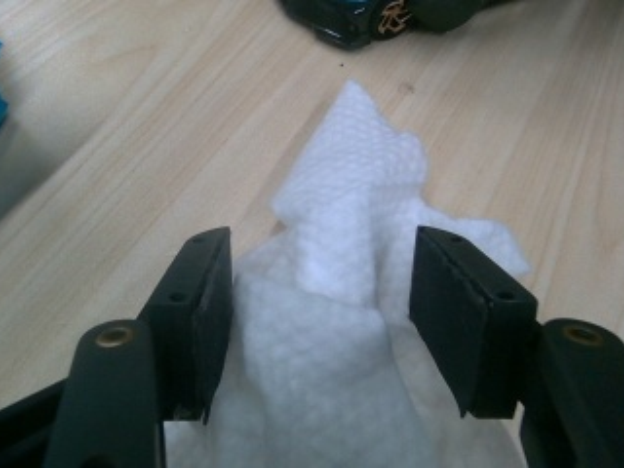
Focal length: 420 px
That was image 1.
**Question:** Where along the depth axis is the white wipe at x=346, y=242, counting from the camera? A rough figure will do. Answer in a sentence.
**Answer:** That's 0.09 m.

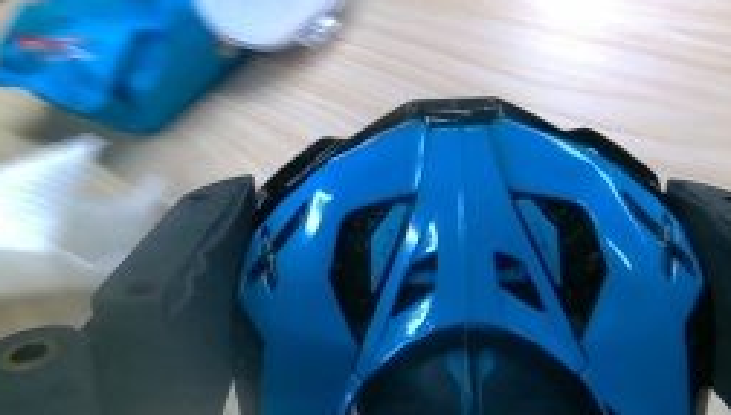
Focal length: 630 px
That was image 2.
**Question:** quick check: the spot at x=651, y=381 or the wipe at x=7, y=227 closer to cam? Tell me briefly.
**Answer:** Looks like the spot at x=651, y=381.

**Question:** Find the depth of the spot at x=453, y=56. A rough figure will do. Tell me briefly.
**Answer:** Roughly 0.30 m from the viewpoint.

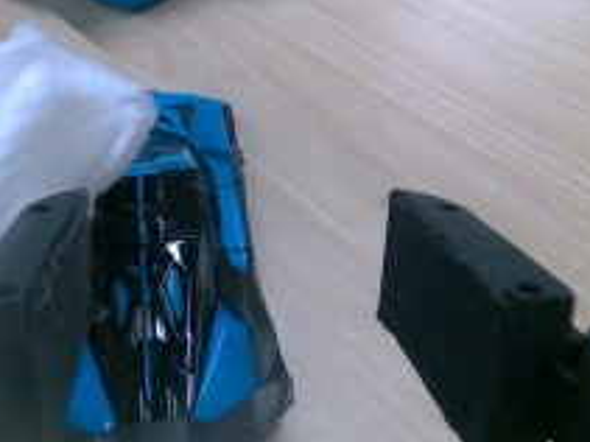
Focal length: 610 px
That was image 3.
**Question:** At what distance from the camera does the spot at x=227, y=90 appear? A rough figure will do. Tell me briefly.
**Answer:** Approximately 0.26 m.

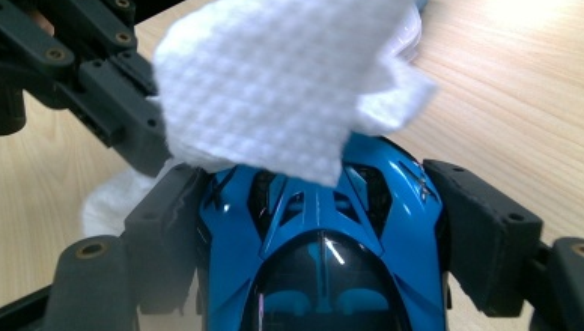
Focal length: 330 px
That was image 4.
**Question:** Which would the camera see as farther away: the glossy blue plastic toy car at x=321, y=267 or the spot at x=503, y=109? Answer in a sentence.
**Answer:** The spot at x=503, y=109 is the farther one.

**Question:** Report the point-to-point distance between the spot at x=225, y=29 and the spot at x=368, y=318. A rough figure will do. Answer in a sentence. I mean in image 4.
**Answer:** It comes to 0.08 m.

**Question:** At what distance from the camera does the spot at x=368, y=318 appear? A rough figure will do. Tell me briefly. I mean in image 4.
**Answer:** 0.07 m, roughly.

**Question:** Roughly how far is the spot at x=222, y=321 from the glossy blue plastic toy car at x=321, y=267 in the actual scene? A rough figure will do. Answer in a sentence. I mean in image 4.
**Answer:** That's roughly 0.02 m.

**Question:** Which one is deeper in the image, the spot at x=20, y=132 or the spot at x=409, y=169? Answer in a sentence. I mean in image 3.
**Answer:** My answer is the spot at x=409, y=169.

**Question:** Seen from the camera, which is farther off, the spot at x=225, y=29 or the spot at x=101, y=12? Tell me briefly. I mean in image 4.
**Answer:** The spot at x=101, y=12.

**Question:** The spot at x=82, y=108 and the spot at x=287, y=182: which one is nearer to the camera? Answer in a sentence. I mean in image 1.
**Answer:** That would be the spot at x=287, y=182.

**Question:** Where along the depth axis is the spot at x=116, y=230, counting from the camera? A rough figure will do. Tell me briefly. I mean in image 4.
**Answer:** 0.22 m from the camera.

